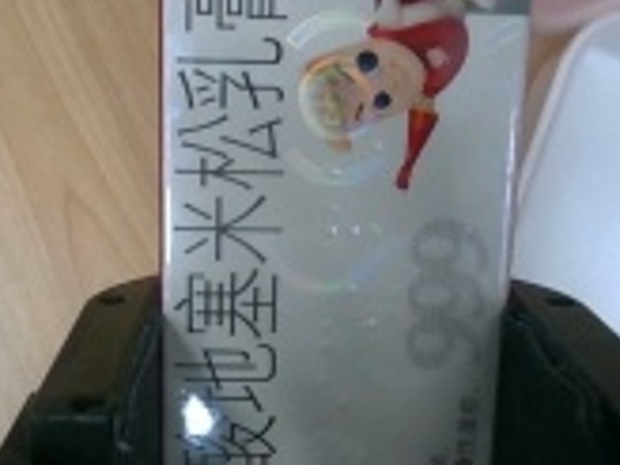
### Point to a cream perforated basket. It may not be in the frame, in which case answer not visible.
not visible

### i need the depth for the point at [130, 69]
around 26 centimeters

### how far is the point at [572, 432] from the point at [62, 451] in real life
around 5 centimeters

